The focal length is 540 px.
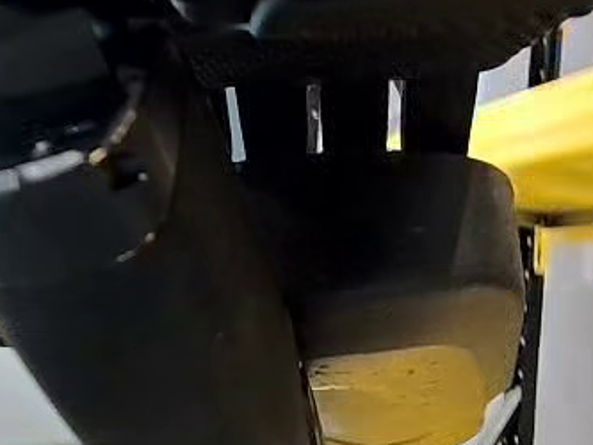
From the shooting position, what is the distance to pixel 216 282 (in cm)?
6.0

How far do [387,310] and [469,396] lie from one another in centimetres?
3.3

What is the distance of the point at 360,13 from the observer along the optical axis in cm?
5.6

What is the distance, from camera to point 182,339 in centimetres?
6.0

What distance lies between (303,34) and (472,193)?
4.4cm

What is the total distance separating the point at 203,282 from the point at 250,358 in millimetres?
13

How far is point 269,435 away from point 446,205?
46mm

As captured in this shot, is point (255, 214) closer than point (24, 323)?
No

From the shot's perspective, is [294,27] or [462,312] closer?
[294,27]

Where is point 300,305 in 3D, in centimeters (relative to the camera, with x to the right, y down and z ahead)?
(0.1, 1.2, 7.8)

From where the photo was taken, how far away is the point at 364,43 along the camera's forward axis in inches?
2.59

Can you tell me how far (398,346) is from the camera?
8.3 centimetres

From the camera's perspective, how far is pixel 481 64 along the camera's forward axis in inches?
2.99

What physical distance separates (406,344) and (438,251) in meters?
0.015

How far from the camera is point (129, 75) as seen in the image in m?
0.054

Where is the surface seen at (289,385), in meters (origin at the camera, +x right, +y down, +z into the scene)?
(-0.001, 0.023, 0.073)

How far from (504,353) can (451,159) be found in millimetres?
35

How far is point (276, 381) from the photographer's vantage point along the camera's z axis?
0.071 metres

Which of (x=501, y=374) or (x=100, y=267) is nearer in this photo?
(x=100, y=267)

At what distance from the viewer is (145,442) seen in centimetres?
6.5

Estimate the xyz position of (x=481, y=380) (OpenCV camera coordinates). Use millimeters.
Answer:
(34, 29, 94)
